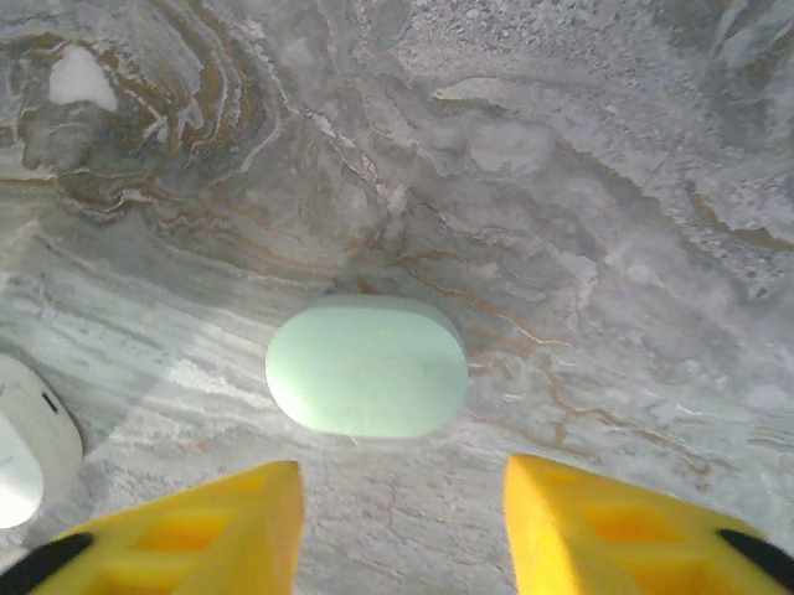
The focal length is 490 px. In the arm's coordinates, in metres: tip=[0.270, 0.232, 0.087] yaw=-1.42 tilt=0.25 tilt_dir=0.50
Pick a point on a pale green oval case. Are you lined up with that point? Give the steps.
Pale green oval case: pixel (362, 366)
Going straight down, the gripper lands at: (417, 382)
Error right in the picture ≈ -0.017 m
Error up in the picture ≈ 0.005 m
Picture right, in the arm's axes = (cos(yaw), sin(yaw)) = (cos(-1.42), sin(-1.42)) = (0.150, -0.989)
Picture up, in the arm's axes = (-sin(yaw), cos(yaw)) = (0.989, 0.150)
Move = error right × picture right + error up × picture up = -0.017 × (0.150, -0.989) + 0.005 × (0.989, 0.150) = (0.002, 0.018) m
Goal = tip + move = (0.270, 0.232) + (0.002, 0.018) = (0.272, 0.250) m
Length of the move = √(0.002² + 0.018²) = 0.018 m
Lined up (within 0.02 m)? 0.018 < 0.02, so yes
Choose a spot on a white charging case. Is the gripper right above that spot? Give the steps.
White charging case: pixel (40, 436)
Going straight down, the gripper lands at: (417, 382)
Error right in the picture ≈ -0.126 m
Error up in the picture ≈ -0.021 m
Picture right, in the arm's axes = (cos(yaw), sin(yaw)) = (cos(-1.42), sin(-1.42)) = (0.150, -0.989)
Picture up, in the arm's axes = (-sin(yaw), cos(yaw)) = (0.989, 0.150)
Move = error right × picture right + error up × picture up = -0.126 × (0.150, -0.989) + (-0.021) × (0.989, 0.150) = (-0.040, 0.121) m
Goal = tip + move = (0.270, 0.232) + (-0.040, 0.121) = (0.230, 0.353) m
Length of the move = √((-0.040)² + 0.121²) = 0.127 m
Lined up (within 0.02 m)? 0.127 ≥ 0.02, so no
